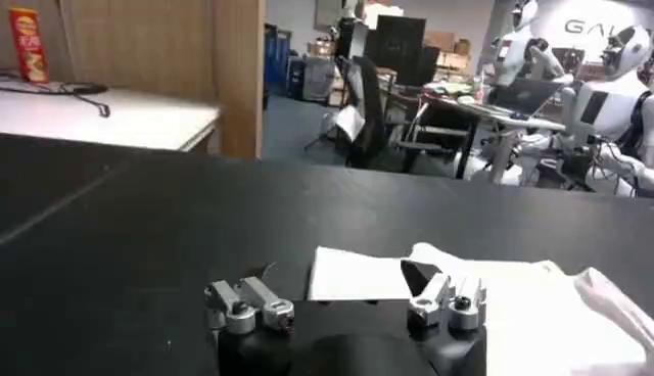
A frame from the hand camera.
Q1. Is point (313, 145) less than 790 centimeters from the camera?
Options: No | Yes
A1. Yes

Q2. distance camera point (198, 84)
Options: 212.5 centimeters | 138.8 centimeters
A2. 138.8 centimeters

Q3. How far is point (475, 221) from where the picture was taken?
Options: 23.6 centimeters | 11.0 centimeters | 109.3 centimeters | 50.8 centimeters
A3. 50.8 centimeters

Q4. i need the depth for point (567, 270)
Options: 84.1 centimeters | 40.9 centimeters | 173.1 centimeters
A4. 40.9 centimeters

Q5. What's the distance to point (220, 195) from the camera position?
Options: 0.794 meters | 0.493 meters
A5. 0.493 meters

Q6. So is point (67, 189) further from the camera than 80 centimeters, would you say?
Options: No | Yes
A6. No

